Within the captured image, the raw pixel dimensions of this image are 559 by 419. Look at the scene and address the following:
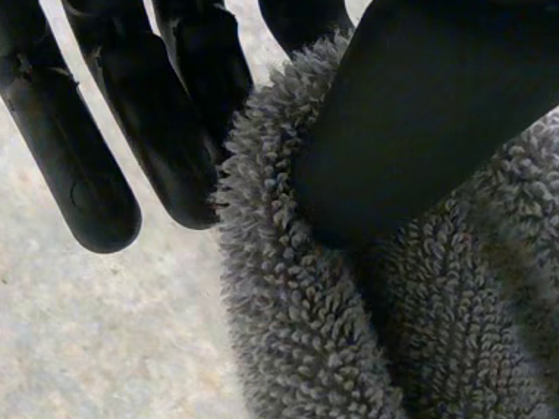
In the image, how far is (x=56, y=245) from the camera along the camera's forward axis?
0.666 meters

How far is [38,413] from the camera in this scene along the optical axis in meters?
0.633

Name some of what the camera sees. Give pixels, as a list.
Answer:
- cloth (458, 391)

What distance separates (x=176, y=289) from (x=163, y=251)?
0.163ft

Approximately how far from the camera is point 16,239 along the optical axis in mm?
653

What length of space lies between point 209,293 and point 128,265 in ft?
0.344

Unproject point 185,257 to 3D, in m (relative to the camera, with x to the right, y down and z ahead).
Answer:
(-0.117, 0.060, 0.713)

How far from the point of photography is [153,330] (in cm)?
68.7

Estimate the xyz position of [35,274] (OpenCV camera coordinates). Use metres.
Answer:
(-0.281, 0.076, 0.654)

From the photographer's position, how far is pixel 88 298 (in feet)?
2.194

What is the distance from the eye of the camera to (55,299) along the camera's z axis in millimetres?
657

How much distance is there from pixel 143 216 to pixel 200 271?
98mm

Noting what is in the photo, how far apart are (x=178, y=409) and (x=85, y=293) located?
178mm

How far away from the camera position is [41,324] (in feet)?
2.126

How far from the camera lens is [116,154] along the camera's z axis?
27.61 inches
